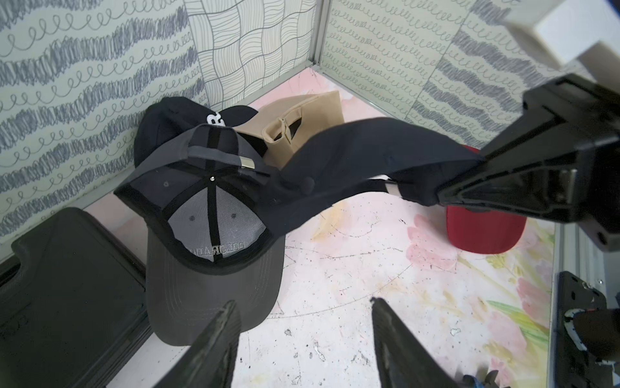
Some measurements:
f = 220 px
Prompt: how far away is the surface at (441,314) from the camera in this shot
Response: approx. 13.7 inches

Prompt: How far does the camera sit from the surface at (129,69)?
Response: approx. 13.0 inches

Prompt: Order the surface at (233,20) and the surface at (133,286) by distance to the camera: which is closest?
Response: the surface at (133,286)

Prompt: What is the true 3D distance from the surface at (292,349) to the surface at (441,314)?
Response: approx. 9.6 inches

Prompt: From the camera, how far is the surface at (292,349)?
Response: approx. 11.7 inches

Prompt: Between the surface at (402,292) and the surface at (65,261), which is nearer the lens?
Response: the surface at (65,261)

